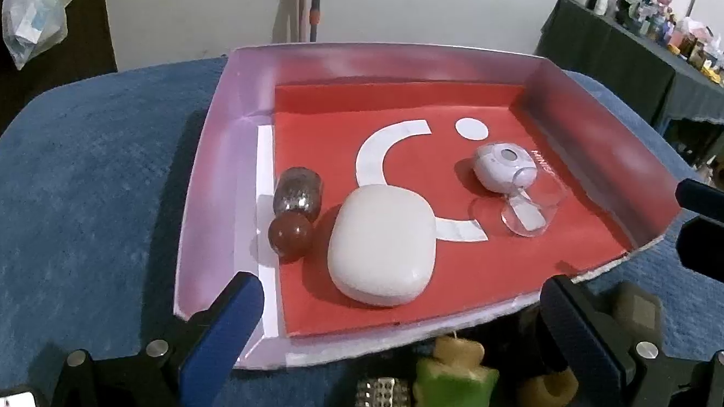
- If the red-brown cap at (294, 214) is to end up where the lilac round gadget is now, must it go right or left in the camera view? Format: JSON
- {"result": "right"}
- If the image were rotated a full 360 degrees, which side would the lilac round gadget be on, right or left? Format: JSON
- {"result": "right"}
